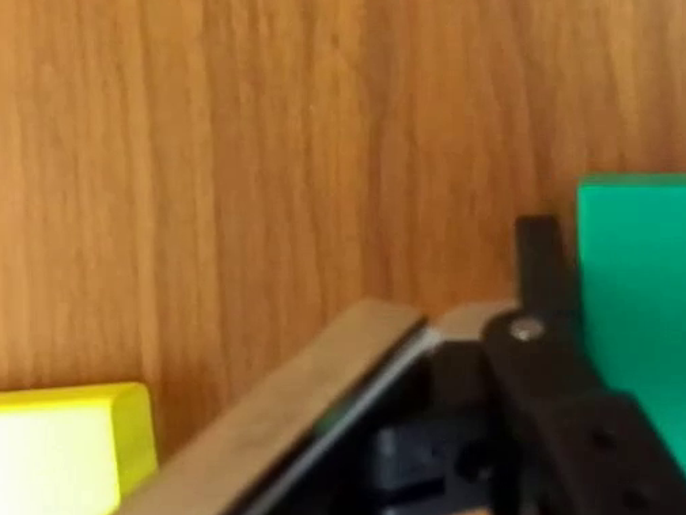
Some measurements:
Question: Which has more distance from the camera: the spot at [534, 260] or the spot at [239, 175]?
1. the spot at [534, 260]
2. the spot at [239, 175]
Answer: 2. the spot at [239, 175]

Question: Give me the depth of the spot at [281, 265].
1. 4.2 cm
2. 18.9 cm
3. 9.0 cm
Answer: 2. 18.9 cm

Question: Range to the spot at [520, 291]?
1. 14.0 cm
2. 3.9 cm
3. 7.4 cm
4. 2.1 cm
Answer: 1. 14.0 cm

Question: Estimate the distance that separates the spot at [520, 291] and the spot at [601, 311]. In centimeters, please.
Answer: 1.6 cm.

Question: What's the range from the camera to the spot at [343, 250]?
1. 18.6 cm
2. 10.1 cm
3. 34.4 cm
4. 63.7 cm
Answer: 1. 18.6 cm

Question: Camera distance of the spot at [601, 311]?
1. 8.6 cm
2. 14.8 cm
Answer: 2. 14.8 cm

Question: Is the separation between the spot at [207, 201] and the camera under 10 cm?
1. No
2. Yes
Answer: 1. No

